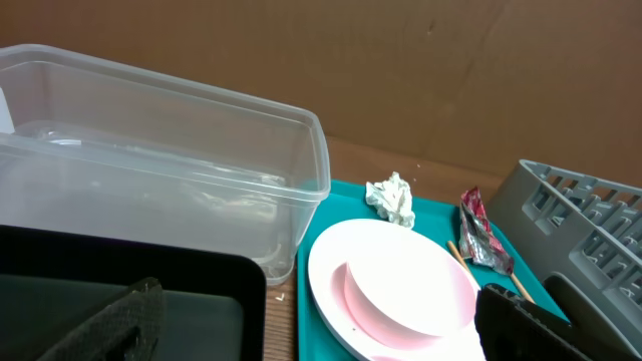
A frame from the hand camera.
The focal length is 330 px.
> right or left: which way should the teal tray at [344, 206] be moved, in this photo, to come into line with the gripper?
left
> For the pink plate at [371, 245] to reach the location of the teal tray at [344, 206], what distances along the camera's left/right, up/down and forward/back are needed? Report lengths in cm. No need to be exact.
left: 3, up: 4, forward: 7
